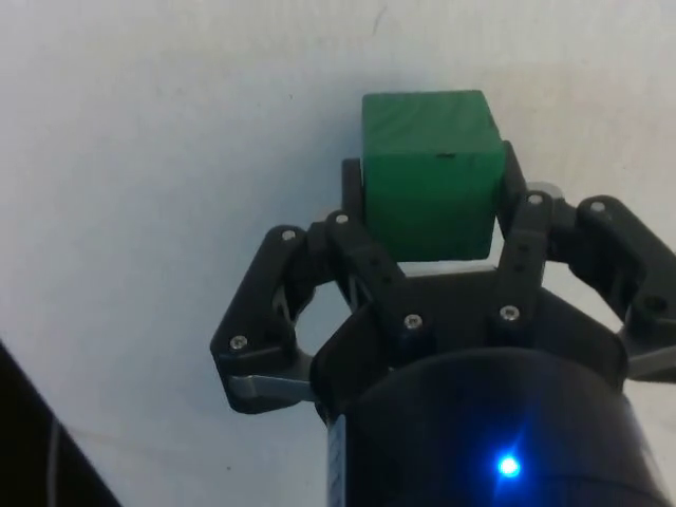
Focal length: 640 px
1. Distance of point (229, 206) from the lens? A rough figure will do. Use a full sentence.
The camera is separated from point (229, 206) by 0.37 m.
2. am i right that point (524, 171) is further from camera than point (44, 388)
No.
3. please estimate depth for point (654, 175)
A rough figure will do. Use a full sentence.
The distance between the camera and point (654, 175) comes out to 0.34 m.
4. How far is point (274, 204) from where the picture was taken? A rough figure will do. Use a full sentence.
The camera depth at point (274, 204) is 0.37 m.
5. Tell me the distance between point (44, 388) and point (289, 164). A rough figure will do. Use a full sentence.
A straight line from point (44, 388) to point (289, 164) would be 0.29 m long.
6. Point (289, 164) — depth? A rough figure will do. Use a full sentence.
The camera sees point (289, 164) at a depth of 0.35 m.
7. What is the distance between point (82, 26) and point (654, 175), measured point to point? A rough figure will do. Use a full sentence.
The real-world distance between point (82, 26) and point (654, 175) is approximately 0.30 m.
